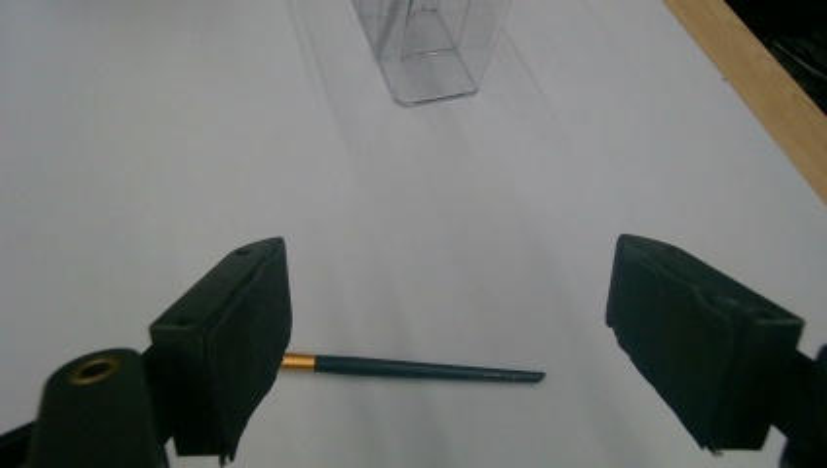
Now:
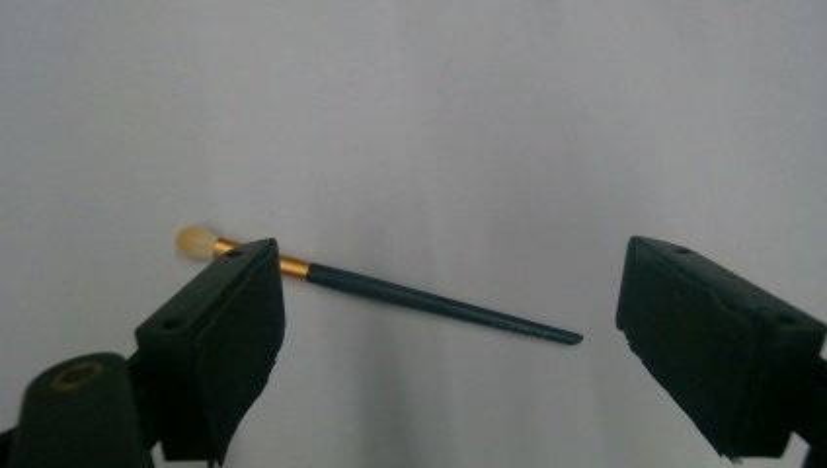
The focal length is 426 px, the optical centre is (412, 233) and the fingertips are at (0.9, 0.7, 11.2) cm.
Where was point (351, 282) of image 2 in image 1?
[352, 365]
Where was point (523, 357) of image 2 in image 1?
[502, 401]
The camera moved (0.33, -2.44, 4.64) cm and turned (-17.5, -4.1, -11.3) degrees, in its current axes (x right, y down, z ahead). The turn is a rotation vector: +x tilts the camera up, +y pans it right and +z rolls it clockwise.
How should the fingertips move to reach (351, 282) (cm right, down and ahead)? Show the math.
Match in image 1: (352, 365)
Lens distortion: small
Corrected for the turn = (352, 365) rotated by (17.5, 4.1, 11.3) degrees = (374, 221)
Parallax in y = 221 - 282 = -61 px
Pixels from centre = 221 - 233 = -12 px
Depth = (focal length * move down - pixels from centre * move ahead) / parallax = (426 * (-2.44) - (-12) * 4.64) / (-61) = (-1039.44 - (-55.68)) / (-61) = -983.76 / (-61) = 16.1 cm
Right of the camera = (x - centre x) * depth / focal length = (351 - 412) * 16.1 / 426 = -2.3 cm
Down from the camera = (y - centre y) * depth / focal length = (282 - 233) * 16.1 / 426 = 1.9 cm
Offset = (right, down, depth) - fingertips = (-2.3, 1.9, 16.1) - (0.9, 0.7, 11.2) = (-3.2, 1.2, 4.9) cm
Between the fingers? no
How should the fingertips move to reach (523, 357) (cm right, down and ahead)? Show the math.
Match in image 1: (502, 401)
Lens distortion: small
Corrected for the turn = (502, 401) rotated by (17.5, 4.1, 11.3) degrees = (506, 281)
Parallax in y = 281 - 357 = -76 px
Pixels from centre = 281 - 233 = 48 px
Depth = (focal length * move down - pixels from centre * move ahead) / parallax = (426 * (-2.44) - 48 * 4.64) / (-76) = (-1039.44 - 222.72) / (-76) = -1262.16 / (-76) = 16.6 cm
Right of the camera = (x - centre x) * depth / focal length = (523 - 412) * 16.6 / 426 = 4.3 cm
Down from the camera = (y - centre y) * depth / focal length = (357 - 233) * 16.6 / 426 = 4.8 cm
Offset = (right, down, depth) - fingertips = (4.3, 4.8, 16.6) - (0.9, 0.7, 11.2) = (3.4, 4.1, 5.4) cm
Between the fingers? no
